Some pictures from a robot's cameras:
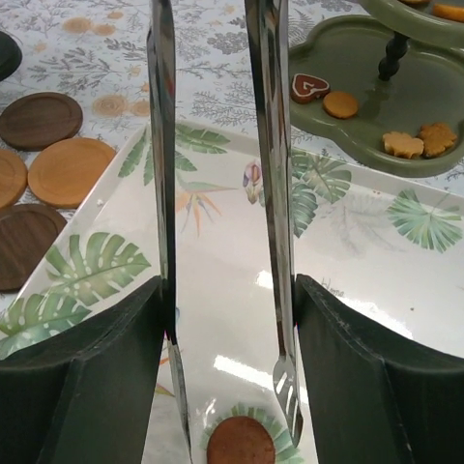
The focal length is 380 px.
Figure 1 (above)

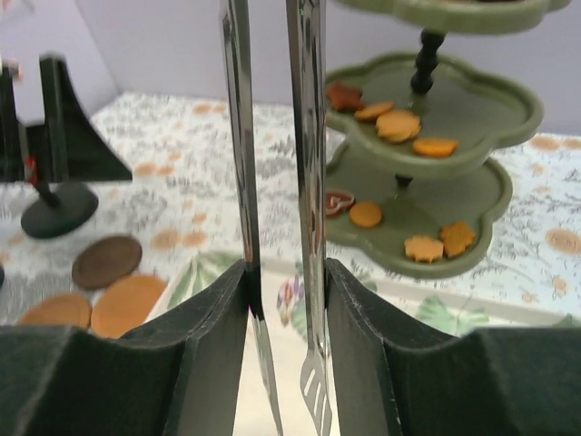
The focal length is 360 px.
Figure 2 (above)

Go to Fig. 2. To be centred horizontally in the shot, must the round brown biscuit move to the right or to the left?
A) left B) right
B)
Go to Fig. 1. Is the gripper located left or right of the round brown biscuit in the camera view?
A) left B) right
A)
